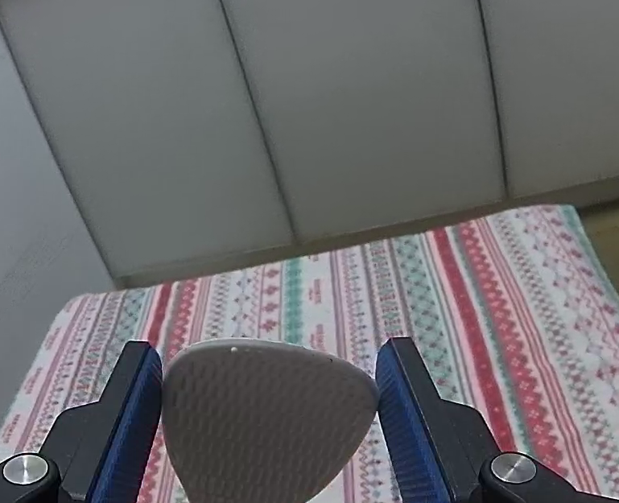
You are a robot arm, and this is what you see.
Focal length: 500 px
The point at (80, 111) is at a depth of thirty-five inches.
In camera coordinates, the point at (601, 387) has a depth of fourteen inches.
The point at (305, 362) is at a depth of four inches.
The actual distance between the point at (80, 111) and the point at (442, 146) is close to twenty-four inches.
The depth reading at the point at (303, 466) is four inches.
